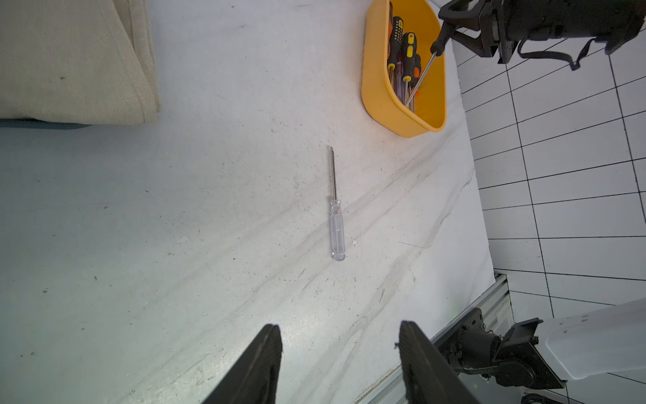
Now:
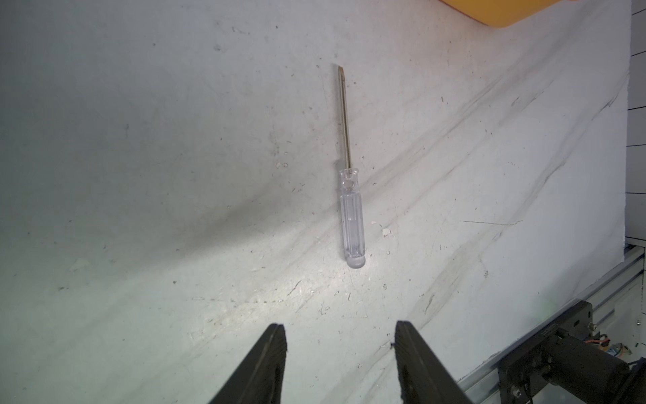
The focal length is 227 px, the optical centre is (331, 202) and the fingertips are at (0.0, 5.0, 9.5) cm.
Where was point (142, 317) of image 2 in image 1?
[211, 280]
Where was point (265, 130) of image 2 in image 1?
[292, 174]
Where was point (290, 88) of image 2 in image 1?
[306, 154]
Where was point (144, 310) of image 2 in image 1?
[213, 276]
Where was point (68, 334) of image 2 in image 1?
[166, 286]
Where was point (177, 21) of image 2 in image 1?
[255, 116]
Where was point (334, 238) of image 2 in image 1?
[326, 242]
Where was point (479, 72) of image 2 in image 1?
[399, 158]
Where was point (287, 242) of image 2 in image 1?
[299, 241]
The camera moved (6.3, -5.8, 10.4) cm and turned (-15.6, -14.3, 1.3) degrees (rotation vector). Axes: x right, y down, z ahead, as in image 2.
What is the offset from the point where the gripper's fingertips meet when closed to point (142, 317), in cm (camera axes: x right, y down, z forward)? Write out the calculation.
Match in image 1: (211, 280)
Lens distortion: small
Without the rotation = (211, 280) rotated by (15.6, 14.3, -1.3) degrees = (281, 213)
Parallax in x = 281 − 142 = 139 px
Pixels from centre = 281 − 331 = -50 px
Depth = (focal length × move right − pixels from centre × move ahead) / parallax = (227 × 6.3 − (-50) × 10.4) / 139 = (1430.1 − (-520)) / 139 = 1950.1 / 139 = 14.0 cm
Right of the camera ≈ -11.8 cm
Down from the camera ≈ 6.7 cm
From the fingertips = (right, down, depth) − fingertips = (-11.8, 6.7, 14.0) − (0.0, 5.0, 9.5) = (-11.8, 1.7, 4.5) cm
Would closing now pinch that exact spot? no
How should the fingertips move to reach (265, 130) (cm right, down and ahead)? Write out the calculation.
Match in image 1: (292, 174)
Lens distortion: small
Without the rotation = (292, 174) rotated by (15.6, 14.3, -1.3) degrees = (347, 108)
Parallax in x = 347 − 265 = 82 px
Pixels from centre = 347 − 331 = 16 px
Depth = (focal length × move right − pixels from centre × move ahead) / parallax = (227 × 6.3 − 16 × 10.4) / 82 = (1430.1 − 166.4) / 82 = 1263.7 / 82 = 15.4 cm
Right of the camera ≈ -4.5 cm
Down from the camera ≈ -4.6 cm
From the fingertips = (right, down, depth) − fingertips = (-4.5, -4.6, 15.4) − (0.0, 5.0, 9.5) = (-4.5, -9.6, 5.9) cm
Would closing now pinch that exact spot? no
